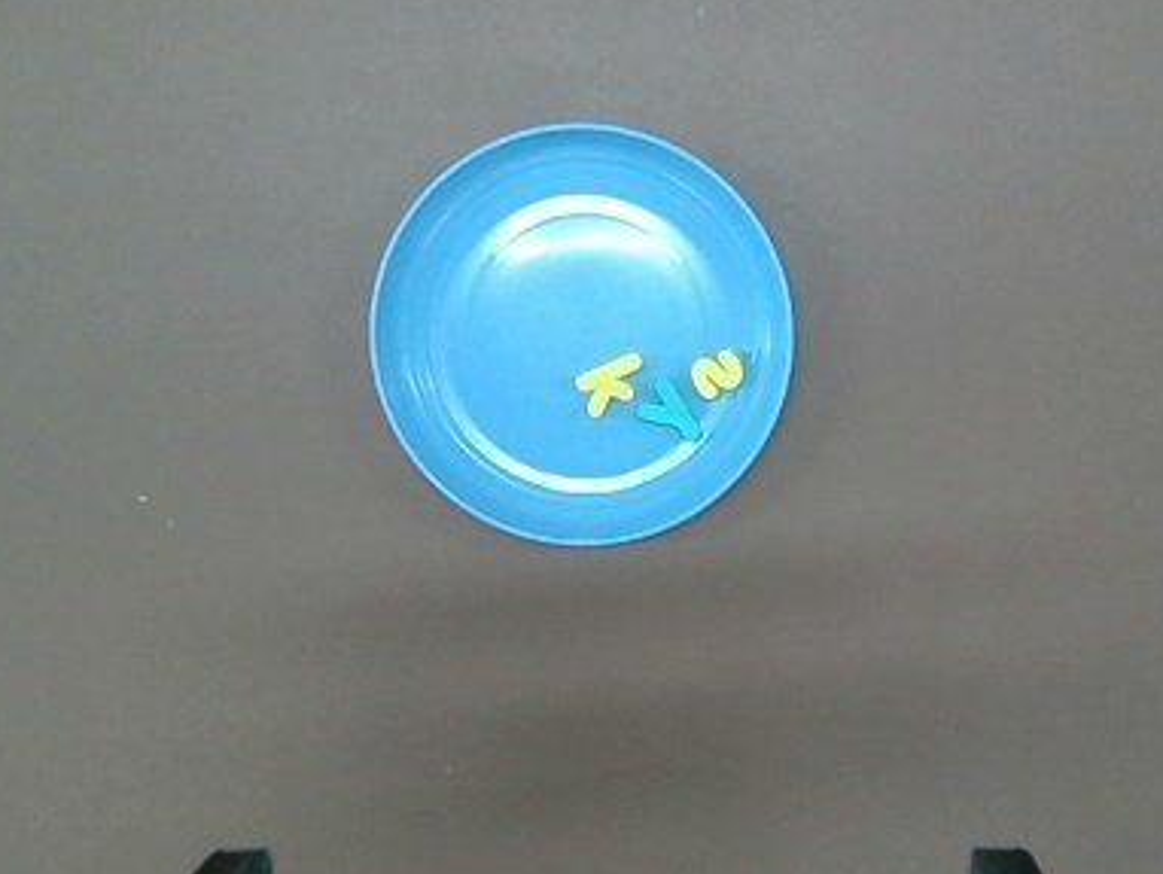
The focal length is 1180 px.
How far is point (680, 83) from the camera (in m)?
0.566
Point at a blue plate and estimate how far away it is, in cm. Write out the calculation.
Position in the image: (579, 327)
Endpoints: (369, 334), (793, 334)
Span in the image = 793 - 369 = 424 px
Real span ≈ 19.8 cm
Depth = focal length * real span / span in the image = 1180 * 19.8 / 424 = 55.1 cm
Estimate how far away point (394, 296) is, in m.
0.554
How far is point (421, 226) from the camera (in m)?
0.554
